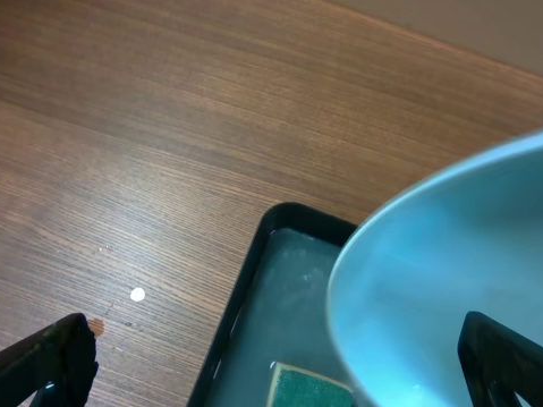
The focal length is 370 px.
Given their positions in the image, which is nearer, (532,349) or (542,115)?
(532,349)

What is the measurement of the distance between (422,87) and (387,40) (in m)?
0.073

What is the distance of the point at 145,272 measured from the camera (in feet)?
0.995

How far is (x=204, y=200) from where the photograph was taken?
13.02 inches

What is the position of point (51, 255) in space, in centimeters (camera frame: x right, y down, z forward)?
(-18.1, 4.3, 30.3)

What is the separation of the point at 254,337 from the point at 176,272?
0.083 m

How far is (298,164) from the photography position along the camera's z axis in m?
0.350

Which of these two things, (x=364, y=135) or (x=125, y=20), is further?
(x=125, y=20)

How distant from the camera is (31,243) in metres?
0.306

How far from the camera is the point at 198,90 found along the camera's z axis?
375 mm

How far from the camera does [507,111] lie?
0.389 metres

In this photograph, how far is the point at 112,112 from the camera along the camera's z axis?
14.11 inches

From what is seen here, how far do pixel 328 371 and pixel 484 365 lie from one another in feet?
0.719

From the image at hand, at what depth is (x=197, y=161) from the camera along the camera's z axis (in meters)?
0.344

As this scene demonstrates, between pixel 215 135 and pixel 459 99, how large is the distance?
0.263 meters

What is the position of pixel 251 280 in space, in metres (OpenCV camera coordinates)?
(-0.017, 0.063, 0.302)

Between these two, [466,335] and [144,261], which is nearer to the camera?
[466,335]

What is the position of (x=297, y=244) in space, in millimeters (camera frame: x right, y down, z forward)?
(22, 35, 318)

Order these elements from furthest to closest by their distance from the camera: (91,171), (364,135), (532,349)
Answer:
(364,135) > (91,171) > (532,349)

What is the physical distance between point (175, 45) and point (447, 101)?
29.8 cm

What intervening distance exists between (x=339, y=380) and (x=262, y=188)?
17.1 centimetres

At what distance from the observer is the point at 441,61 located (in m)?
0.410

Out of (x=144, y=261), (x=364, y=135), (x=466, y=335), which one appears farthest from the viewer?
(x=364, y=135)
